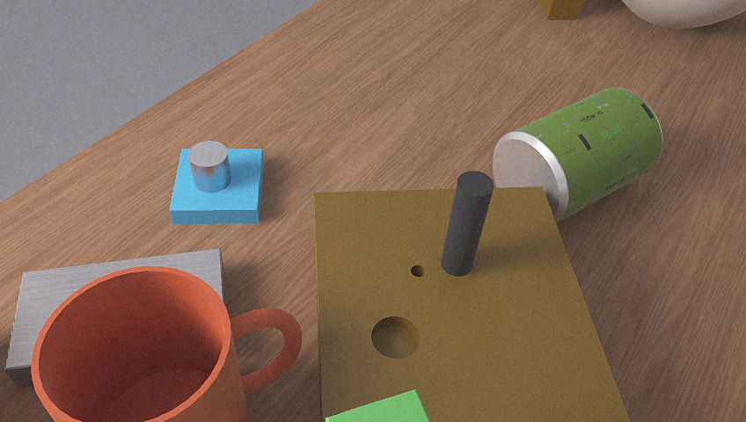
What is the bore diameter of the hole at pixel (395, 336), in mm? 27 millimetres.
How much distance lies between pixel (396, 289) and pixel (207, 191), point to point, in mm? 175 millimetres.
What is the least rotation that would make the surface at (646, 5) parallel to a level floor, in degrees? 53 degrees.
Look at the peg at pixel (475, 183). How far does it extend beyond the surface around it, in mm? 69 millimetres.
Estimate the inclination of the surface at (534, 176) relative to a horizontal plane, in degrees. 90 degrees.
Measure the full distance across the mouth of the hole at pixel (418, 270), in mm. 9 millimetres.
